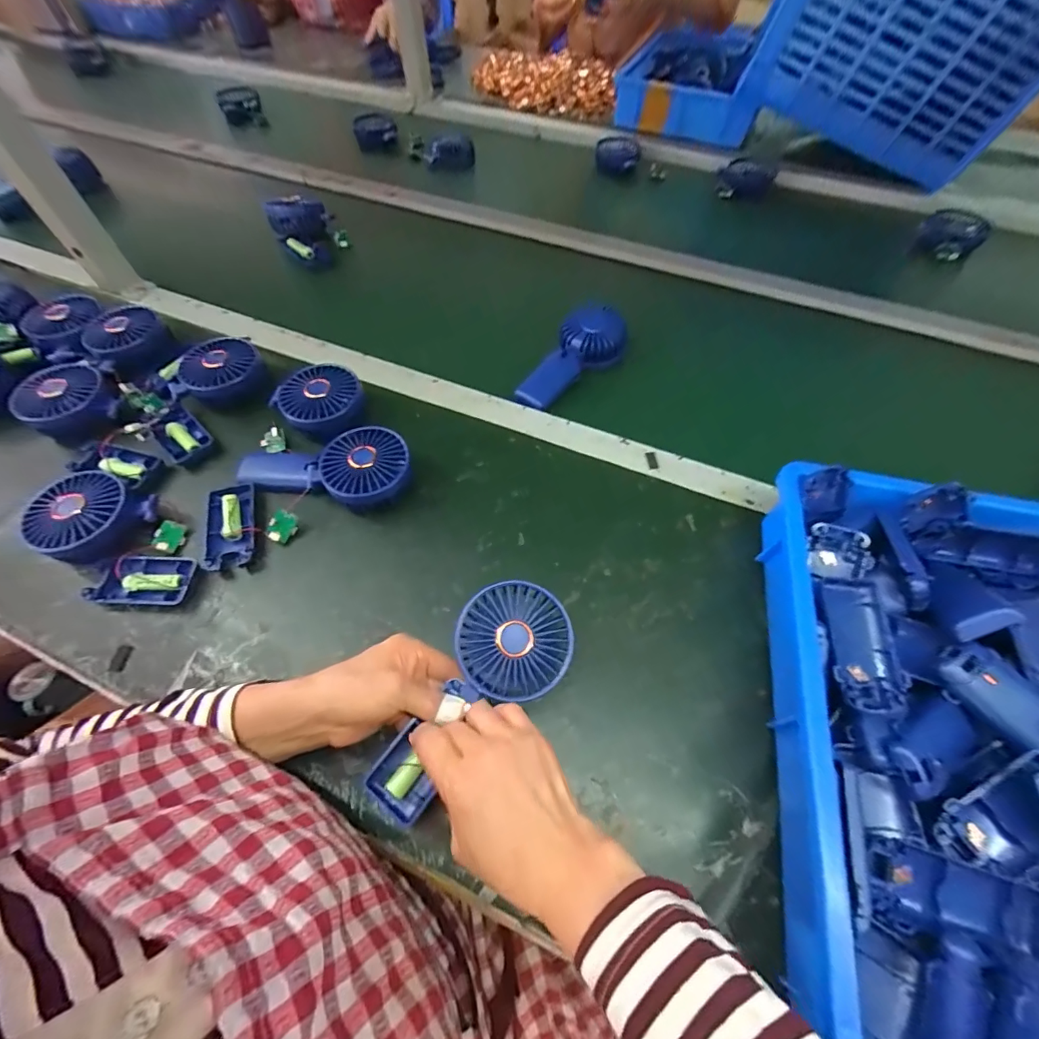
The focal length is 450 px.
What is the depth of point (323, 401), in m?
0.498
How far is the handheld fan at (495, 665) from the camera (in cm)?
33.8
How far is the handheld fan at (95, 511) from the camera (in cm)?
43.7
